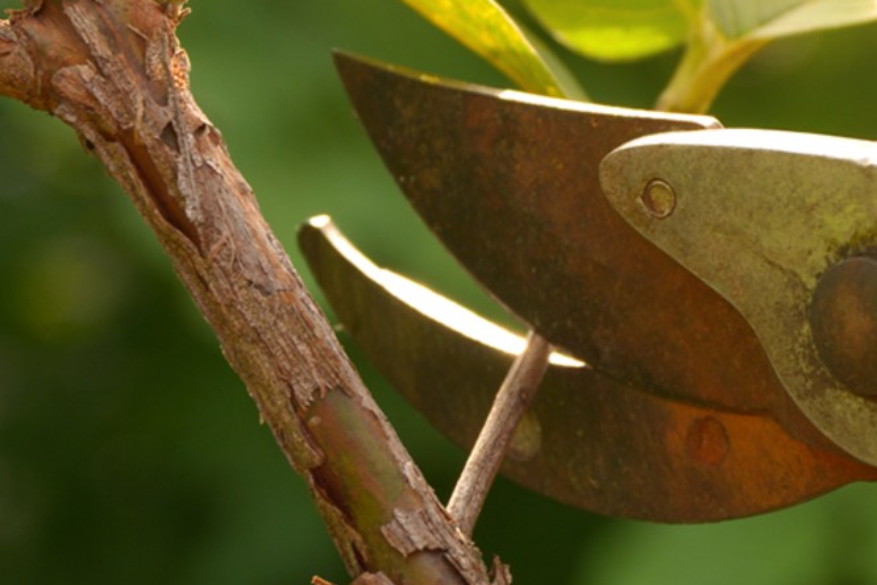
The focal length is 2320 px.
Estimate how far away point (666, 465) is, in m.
0.242
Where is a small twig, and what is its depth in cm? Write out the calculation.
Location: (498, 432)
Endpoints: (460, 530), (540, 334)
Size in pixels = √((540 − 460)² + (530 − 334)²) = 212 px
True size ≈ 2.1 cm
Depth = focal length × true size ÷ size in pixels = 2320 × 2.1 ÷ 212 = 23.0 cm
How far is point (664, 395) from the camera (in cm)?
23.7
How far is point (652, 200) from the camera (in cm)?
22.5
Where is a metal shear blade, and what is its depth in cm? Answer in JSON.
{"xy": [569, 409], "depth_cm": 24.8}
